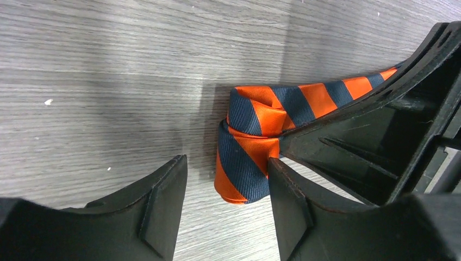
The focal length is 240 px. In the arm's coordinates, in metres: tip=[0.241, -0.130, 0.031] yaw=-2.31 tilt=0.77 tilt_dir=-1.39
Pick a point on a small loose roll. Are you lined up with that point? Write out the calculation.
Small loose roll: at (247, 163)
Going straight down, the gripper lands at: (226, 160)
Error right in the image ≈ 0.009 m
Error up in the image ≈ 0.000 m
Image right, in the arm's axes = (cos(yaw), sin(yaw)) = (cos(-2.31), sin(-2.31)) = (-0.674, -0.739)
Image up, in the arm's axes = (-sin(yaw), cos(yaw)) = (0.739, -0.674)
Move = error right · image right + error up · image up = 0.009 · (-0.674, -0.739) + 0.000 · (0.739, -0.674) = (-0.006, -0.007) m
New position = tip + move = (0.241, -0.130) + (-0.006, -0.007) = (0.235, -0.137) m
Distance to move = √((-0.006)² + (-0.007)²) = 0.009 m
Lined up (within 0.02 m)? 0.009 < 0.02, so yes
